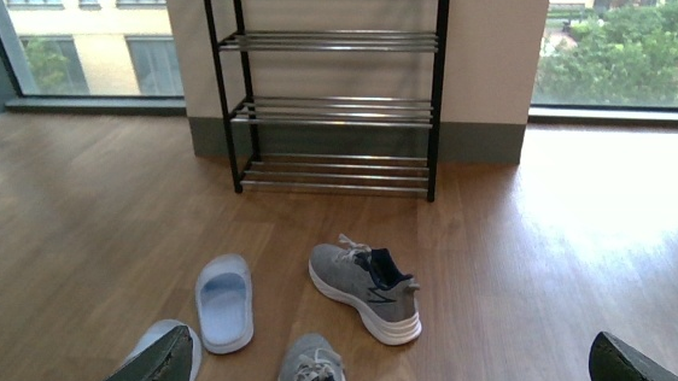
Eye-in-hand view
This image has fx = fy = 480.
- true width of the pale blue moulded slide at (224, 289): 9.5 centimetres
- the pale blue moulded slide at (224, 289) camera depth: 85.3 centimetres
